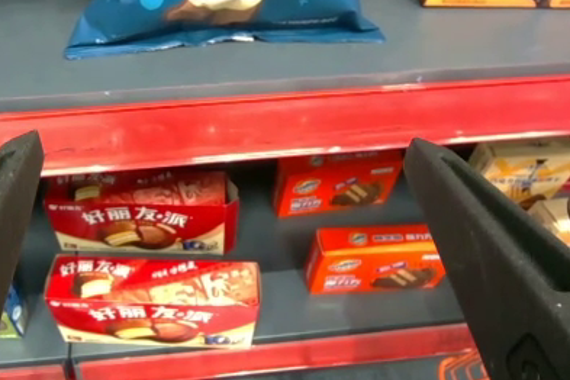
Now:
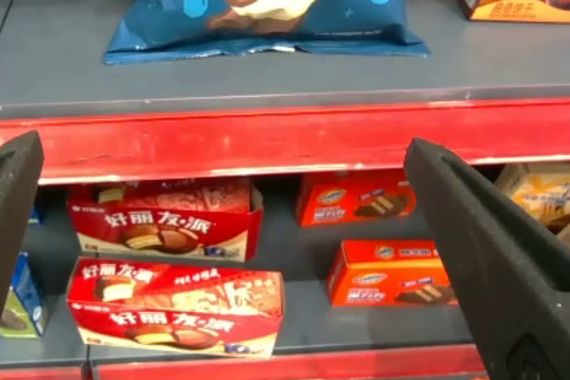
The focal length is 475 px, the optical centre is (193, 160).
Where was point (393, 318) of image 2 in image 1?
[370, 303]
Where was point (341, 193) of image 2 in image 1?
[316, 183]
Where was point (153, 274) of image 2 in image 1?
[130, 269]
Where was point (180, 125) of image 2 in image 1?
[141, 116]
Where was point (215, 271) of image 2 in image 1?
[192, 264]
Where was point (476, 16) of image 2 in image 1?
[429, 3]
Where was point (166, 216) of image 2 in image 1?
[142, 212]
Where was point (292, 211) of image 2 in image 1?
[269, 202]
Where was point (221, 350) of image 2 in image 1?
[201, 341]
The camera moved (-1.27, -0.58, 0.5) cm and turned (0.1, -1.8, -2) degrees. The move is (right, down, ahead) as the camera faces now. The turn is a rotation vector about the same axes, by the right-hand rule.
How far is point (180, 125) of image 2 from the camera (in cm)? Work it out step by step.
In image 1: (141, 116)
Lens distortion: small
With the camera's turn undone = (141, 116) rotated by (-0.1, 1.8, 2) degrees = (158, 115)
Disparity in x = 158 − 180 = -22 px
Pixels from centre = 158 − 193 = -35 px
Depth = (focal length × move right − pixels from centre × move ahead) ÷ disparity = (475 × (-1.27) − (-35) × 0.5) ÷ (-22) = (-603.25 − (-17.5)) ÷ (-22) = -585.75 ÷ (-22) = 26.6 cm
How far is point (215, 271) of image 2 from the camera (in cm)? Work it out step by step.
In image 1: (192, 264)
Lens distortion: small
With the camera's turn undone = (192, 264) rotated by (-0.1, 1.8, 2) degrees = (203, 265)
Disparity in x = 203 − 215 = -12 px
Pixels from centre = 203 − 193 = 10 px
Depth = (focal length × move right − pixels from centre × move ahead) ÷ disparity = (475 × (-1.27) − 10 × 0.5) ÷ (-12) = (-603.25 − 5) ÷ (-12) = -608.25 ÷ (-12) = 50.7 cm
